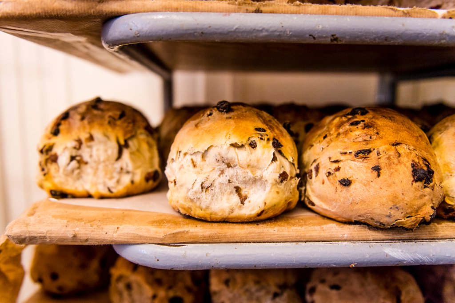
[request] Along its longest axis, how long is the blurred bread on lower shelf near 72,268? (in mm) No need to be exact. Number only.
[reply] 101
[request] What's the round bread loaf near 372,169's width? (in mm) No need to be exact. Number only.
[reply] 124
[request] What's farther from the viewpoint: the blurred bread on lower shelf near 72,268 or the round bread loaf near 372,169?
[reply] blurred bread on lower shelf
